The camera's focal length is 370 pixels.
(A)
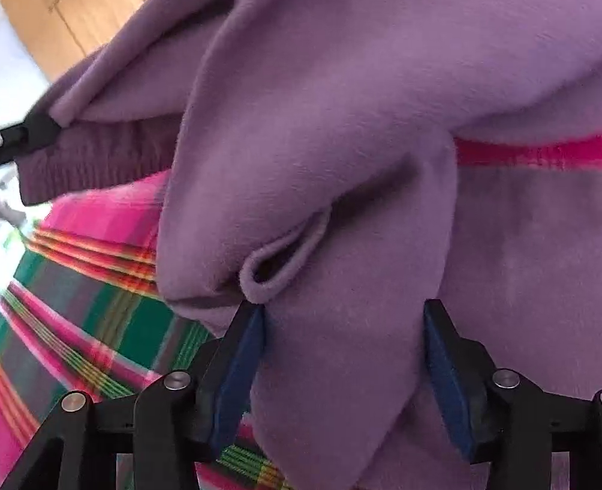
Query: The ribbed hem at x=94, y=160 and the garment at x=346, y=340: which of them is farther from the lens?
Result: ribbed hem
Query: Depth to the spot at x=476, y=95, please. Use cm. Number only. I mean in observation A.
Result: 7.5
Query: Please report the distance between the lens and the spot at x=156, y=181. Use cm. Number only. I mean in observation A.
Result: 26.5
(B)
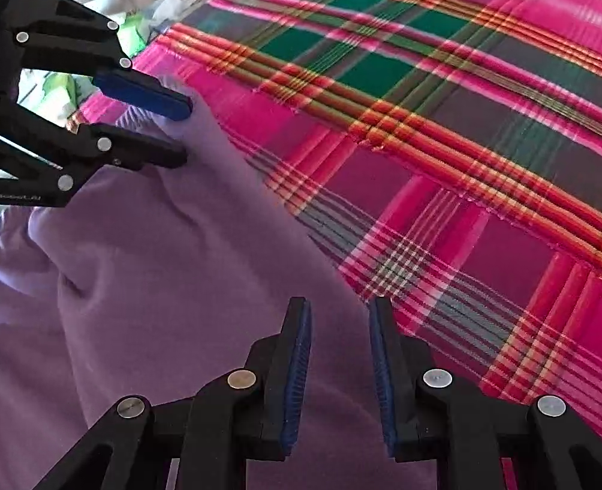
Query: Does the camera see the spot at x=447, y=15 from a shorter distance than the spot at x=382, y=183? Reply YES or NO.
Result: NO
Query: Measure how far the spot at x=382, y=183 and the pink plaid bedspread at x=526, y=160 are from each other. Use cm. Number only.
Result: 7.4
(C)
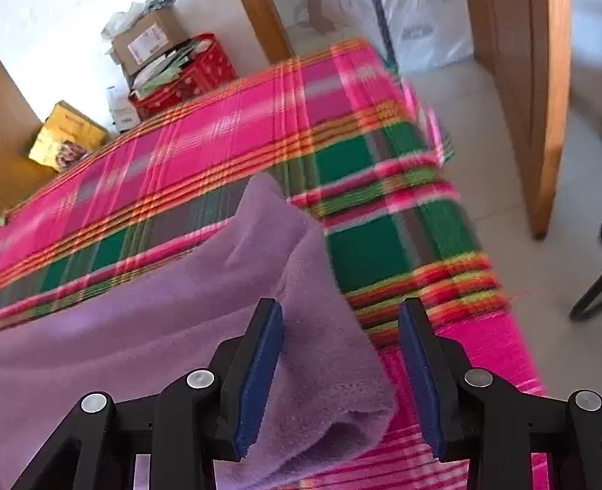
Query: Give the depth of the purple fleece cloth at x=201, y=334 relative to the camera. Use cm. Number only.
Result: 16.1
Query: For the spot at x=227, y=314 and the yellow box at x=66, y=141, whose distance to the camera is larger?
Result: yellow box at x=66, y=141
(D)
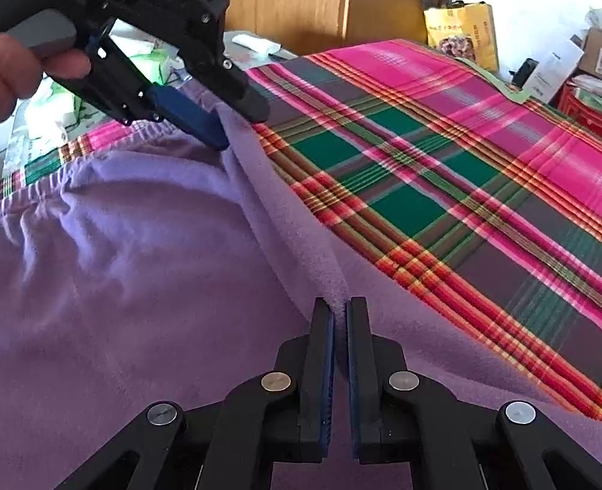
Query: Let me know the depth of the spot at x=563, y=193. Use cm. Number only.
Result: 23.0
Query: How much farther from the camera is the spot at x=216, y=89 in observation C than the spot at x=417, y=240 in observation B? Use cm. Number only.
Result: 22.1
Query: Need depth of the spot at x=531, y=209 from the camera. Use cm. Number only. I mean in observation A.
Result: 12.7
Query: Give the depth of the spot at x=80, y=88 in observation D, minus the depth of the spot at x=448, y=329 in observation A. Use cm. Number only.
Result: 8.8
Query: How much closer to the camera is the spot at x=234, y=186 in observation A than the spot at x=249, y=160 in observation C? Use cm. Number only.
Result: 15.9
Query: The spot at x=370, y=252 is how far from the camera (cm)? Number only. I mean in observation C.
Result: 17.3
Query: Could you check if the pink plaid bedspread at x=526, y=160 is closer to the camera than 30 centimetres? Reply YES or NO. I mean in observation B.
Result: YES
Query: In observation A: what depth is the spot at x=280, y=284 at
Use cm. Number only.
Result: 11.0
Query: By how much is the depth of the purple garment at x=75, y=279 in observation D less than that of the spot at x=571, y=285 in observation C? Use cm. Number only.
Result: 55.2
